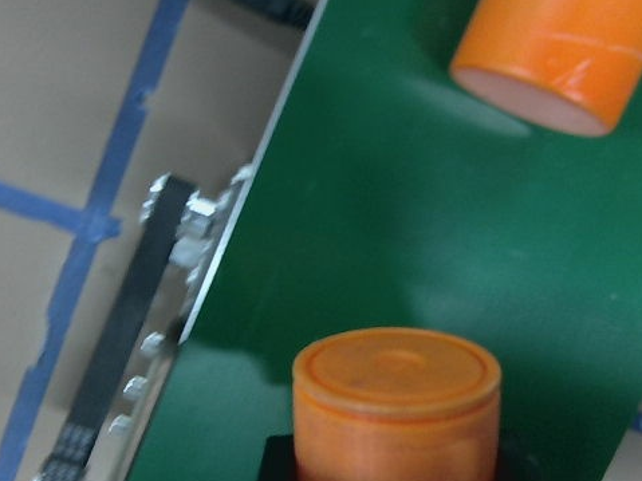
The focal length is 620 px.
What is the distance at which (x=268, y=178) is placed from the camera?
18.1 cm

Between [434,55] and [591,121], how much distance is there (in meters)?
0.047

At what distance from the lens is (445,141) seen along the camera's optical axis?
0.184m

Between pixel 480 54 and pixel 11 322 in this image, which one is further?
pixel 11 322

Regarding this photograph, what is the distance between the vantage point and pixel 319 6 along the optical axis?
7.02 inches

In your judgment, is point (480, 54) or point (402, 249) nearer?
point (480, 54)

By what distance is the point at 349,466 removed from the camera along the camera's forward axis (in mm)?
130

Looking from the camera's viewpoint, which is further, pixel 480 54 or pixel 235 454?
pixel 235 454

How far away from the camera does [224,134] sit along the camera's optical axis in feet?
0.813

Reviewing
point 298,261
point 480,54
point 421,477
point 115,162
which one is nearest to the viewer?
point 421,477

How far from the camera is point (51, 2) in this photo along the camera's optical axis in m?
0.233

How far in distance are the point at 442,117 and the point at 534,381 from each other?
0.298 ft

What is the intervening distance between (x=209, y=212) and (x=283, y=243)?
0.037 m

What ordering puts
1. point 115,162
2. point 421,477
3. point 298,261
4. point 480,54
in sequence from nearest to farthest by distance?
point 421,477 → point 480,54 → point 298,261 → point 115,162

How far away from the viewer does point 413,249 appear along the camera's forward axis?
189 millimetres

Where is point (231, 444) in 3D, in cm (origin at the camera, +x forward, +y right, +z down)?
(19.4, -2.8, 6.3)

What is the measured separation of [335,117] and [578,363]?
0.370ft

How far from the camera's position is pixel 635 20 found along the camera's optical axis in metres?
0.155

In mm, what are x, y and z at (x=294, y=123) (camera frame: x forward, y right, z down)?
(179, -8, -33)

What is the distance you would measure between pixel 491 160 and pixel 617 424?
0.101m

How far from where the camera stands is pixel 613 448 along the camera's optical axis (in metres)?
0.208

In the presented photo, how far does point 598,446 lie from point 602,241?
7.1 cm

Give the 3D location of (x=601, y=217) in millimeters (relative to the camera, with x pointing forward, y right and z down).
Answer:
(193, 88, -7)
